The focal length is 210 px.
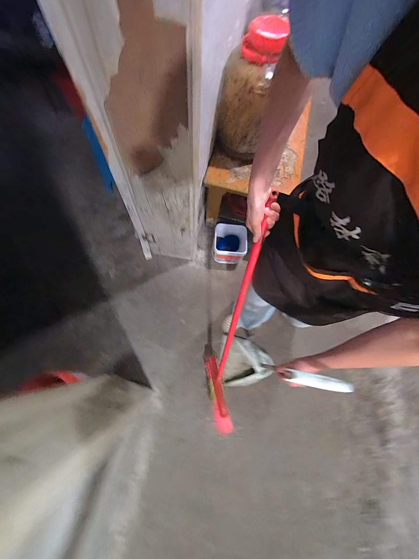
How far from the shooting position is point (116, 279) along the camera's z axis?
1.319m

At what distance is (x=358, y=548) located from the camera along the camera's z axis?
100.6 centimetres

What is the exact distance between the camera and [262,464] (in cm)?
111.8

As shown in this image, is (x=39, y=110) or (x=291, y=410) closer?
(x=291, y=410)

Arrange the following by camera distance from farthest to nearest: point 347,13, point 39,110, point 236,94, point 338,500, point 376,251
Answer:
point 39,110, point 338,500, point 236,94, point 376,251, point 347,13

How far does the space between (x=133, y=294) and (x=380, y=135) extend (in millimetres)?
1311

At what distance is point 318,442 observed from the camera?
1144 mm

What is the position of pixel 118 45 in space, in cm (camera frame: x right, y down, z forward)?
(-20.4, -52.5, 47.7)

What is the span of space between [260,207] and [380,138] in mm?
287

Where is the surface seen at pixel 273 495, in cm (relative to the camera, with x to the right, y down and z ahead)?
(32.4, 109.7, 108.2)

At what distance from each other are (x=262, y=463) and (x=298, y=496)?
227 mm

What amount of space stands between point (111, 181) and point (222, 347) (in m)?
1.228

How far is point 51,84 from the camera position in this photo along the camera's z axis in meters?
1.332

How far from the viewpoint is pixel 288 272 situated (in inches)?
23.31

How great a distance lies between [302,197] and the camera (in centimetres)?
45.3

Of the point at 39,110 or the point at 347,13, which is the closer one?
the point at 347,13

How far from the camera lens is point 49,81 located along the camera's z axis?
1.310m

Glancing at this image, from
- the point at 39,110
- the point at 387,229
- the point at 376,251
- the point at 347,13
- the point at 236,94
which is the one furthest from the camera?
the point at 39,110

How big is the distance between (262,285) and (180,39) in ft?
2.179

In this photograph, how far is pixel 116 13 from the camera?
41.1cm

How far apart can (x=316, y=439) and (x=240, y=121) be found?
1610mm

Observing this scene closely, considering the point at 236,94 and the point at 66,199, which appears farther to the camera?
the point at 66,199

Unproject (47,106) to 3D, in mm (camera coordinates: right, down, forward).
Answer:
(-1114, -1185, 1461)
